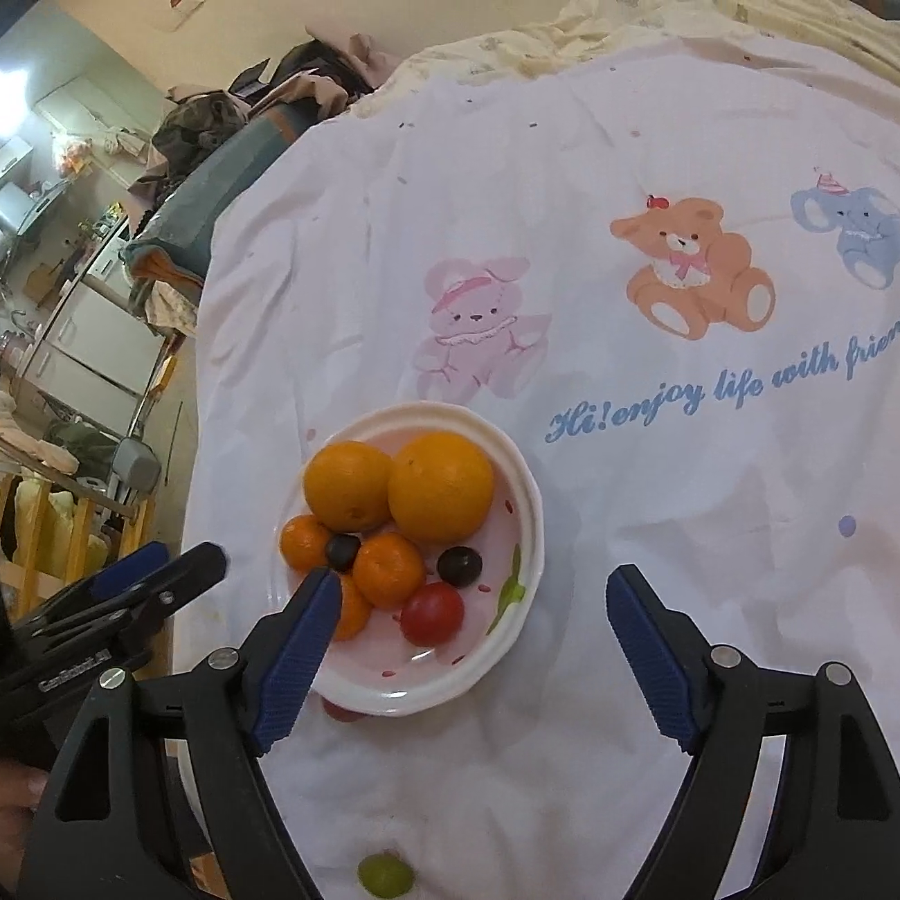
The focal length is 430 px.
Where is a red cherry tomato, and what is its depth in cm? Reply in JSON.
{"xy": [430, 620], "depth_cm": 21.7}
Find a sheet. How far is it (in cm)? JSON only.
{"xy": [820, 466], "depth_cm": 16.7}
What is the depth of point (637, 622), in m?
0.092
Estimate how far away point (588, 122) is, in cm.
34.8
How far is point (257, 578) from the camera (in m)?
0.293
